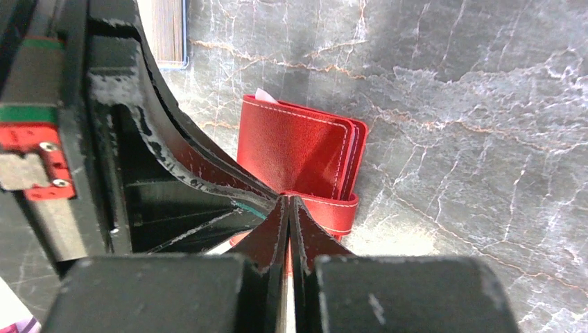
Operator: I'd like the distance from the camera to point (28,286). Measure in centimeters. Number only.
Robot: 7.9
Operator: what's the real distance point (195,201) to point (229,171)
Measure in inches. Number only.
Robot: 0.7
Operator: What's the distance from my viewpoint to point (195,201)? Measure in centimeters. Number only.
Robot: 12.4
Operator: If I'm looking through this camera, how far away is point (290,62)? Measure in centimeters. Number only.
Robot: 17.7
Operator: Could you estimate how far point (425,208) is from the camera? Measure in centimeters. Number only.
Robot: 15.7
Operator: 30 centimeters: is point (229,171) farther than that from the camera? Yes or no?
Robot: no
